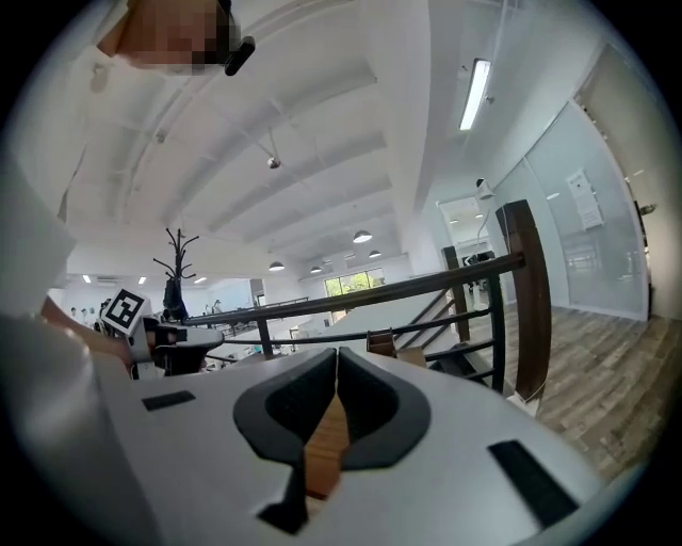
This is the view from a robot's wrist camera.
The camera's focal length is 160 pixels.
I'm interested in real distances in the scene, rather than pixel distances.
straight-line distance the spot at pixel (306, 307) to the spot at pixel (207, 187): 3.81 m
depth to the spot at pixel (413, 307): 2.12 m
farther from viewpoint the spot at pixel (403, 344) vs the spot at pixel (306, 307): the spot at pixel (403, 344)
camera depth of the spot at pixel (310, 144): 2.54 m
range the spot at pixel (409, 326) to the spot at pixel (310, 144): 3.33 m
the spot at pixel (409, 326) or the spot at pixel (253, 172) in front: the spot at pixel (409, 326)
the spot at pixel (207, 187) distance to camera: 2.64 m
